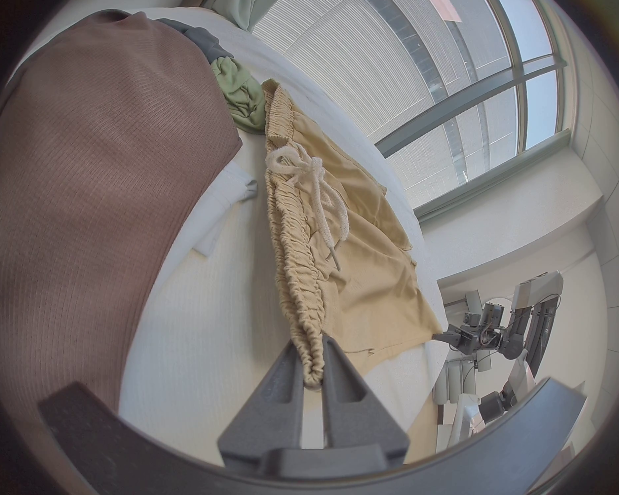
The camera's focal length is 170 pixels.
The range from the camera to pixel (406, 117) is 967 millimeters.
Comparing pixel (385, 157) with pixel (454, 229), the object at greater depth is pixel (454, 229).
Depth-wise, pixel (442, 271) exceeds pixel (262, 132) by 1341 millimeters.
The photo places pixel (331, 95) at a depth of 898 millimeters.
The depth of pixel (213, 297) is 96 millimeters.
